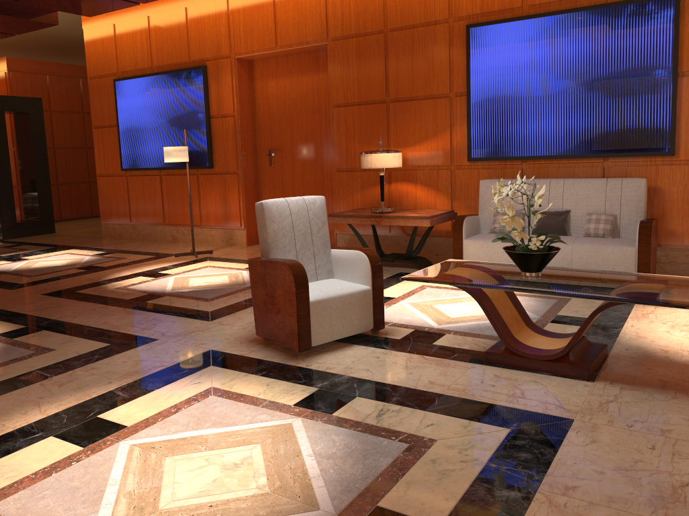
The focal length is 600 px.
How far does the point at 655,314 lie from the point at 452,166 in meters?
2.90

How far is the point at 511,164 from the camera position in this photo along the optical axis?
6.38 m

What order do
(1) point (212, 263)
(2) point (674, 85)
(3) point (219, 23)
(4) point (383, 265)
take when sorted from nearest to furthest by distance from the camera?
(2) point (674, 85) < (4) point (383, 265) < (1) point (212, 263) < (3) point (219, 23)

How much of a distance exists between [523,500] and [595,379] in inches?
51.5

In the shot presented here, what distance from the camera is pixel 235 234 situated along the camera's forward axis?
28.4ft

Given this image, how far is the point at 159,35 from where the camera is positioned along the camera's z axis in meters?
8.88

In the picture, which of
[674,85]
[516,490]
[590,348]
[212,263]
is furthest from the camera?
[212,263]

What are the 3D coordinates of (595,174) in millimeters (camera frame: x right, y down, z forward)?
(2493, -596, 5931)

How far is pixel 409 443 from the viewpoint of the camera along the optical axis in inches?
102

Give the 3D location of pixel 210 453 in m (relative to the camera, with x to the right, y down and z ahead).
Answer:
(-0.57, 0.94, 2.55)

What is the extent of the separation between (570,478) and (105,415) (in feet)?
7.13

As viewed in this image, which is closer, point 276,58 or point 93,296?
point 93,296

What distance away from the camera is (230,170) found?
851 centimetres

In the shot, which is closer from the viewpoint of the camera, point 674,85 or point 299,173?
point 674,85

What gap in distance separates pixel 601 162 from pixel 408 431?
13.9ft

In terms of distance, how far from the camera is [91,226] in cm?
1213

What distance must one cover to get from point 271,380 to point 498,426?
130 cm

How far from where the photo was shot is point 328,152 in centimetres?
801

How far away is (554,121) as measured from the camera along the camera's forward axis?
19.8 ft

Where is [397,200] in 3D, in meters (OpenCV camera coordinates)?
(0.63, -0.40, 7.14)

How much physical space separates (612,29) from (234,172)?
5096 mm

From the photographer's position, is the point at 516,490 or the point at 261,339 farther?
the point at 261,339

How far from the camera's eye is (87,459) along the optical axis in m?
2.54
